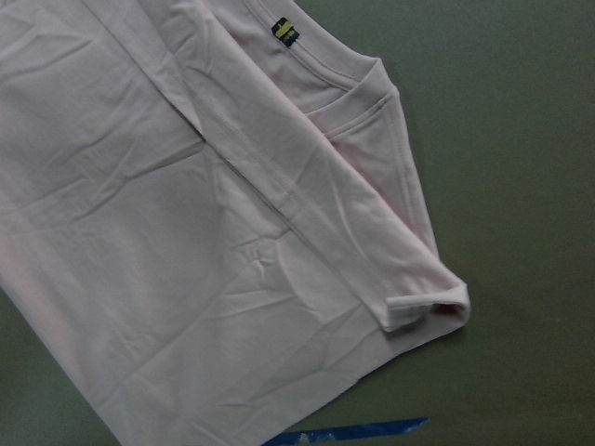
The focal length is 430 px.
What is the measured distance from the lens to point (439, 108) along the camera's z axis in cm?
26.0

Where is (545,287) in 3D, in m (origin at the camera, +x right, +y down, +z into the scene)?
(0.147, 0.039, 0.256)

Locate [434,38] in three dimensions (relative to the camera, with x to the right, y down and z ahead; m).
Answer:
(0.081, -0.109, 0.256)

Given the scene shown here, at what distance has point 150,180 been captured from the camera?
324 mm

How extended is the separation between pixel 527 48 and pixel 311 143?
0.445 feet

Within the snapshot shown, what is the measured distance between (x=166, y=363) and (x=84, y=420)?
10.4 cm

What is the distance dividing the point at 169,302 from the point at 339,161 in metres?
0.17

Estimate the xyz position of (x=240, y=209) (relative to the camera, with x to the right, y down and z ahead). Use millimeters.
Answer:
(-41, -9, 303)

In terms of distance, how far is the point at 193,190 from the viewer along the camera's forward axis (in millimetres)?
316

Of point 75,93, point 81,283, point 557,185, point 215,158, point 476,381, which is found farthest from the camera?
point 81,283

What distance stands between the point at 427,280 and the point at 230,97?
0.18 meters

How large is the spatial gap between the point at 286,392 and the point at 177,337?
0.308ft

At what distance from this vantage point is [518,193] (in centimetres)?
25.4

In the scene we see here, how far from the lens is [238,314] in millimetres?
314

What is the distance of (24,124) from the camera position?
345 millimetres

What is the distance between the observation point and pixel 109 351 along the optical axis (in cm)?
34.6

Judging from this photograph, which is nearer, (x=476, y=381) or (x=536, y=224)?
(x=536, y=224)

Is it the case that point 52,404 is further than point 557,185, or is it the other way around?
point 52,404

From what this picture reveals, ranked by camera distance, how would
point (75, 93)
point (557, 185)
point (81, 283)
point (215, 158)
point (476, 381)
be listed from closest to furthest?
point (557, 185) < point (476, 381) < point (215, 158) < point (75, 93) < point (81, 283)

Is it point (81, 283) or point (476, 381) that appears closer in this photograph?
point (476, 381)

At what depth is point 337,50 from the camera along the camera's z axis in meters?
0.27

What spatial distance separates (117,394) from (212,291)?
12.5 centimetres

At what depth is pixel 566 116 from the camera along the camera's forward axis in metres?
0.24
